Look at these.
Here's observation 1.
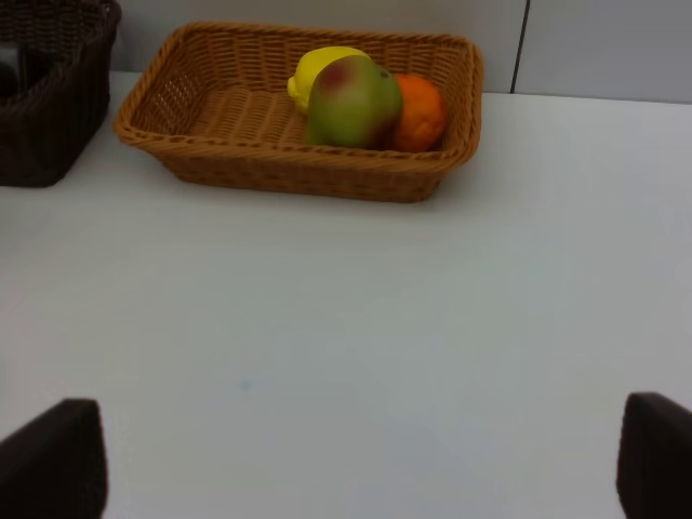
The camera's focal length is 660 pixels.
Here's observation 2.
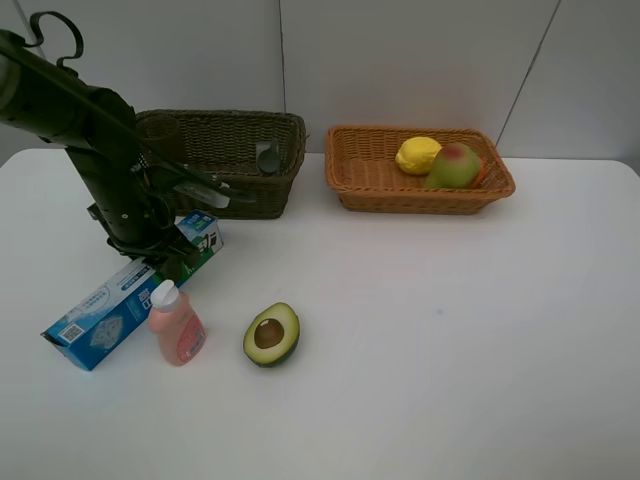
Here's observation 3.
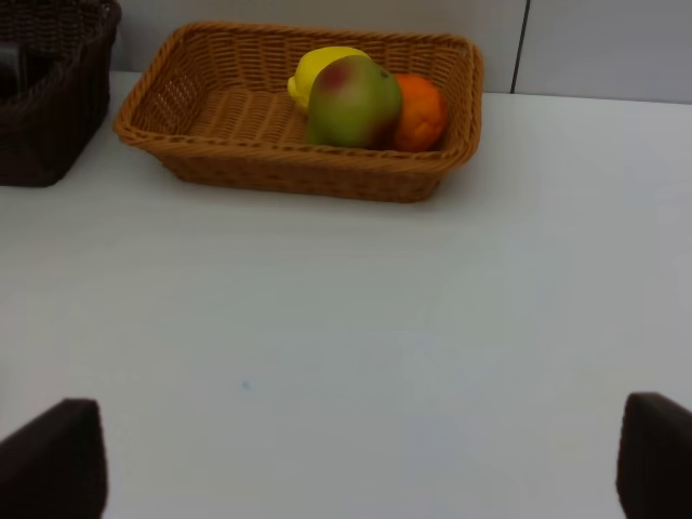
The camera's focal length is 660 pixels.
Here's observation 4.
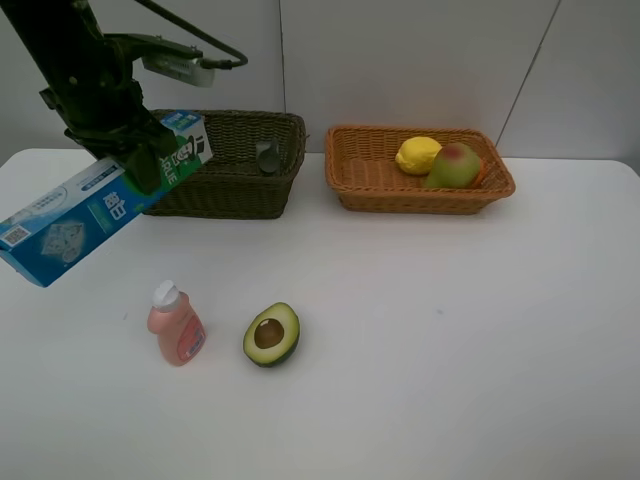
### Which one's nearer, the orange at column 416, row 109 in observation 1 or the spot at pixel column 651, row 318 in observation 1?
the spot at pixel column 651, row 318 in observation 1

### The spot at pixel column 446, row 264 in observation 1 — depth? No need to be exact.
21 inches

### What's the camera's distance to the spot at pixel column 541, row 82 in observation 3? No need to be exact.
26 inches

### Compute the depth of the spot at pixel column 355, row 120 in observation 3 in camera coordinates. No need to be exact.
21 inches

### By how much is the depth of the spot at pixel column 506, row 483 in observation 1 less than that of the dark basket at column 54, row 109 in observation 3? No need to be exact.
6 inches

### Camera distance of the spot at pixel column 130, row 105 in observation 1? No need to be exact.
22 inches

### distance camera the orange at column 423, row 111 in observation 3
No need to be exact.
22 inches

